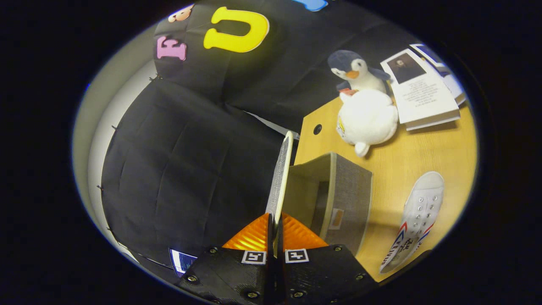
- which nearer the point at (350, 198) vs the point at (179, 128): The point at (350, 198).
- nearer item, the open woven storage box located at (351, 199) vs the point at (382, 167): The open woven storage box located at (351, 199).
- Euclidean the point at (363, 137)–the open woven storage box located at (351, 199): 17 centimetres.
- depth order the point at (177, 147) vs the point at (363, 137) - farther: The point at (177, 147).
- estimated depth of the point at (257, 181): 99 centimetres.
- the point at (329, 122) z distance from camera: 56 centimetres.
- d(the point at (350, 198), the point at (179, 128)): 112 centimetres.
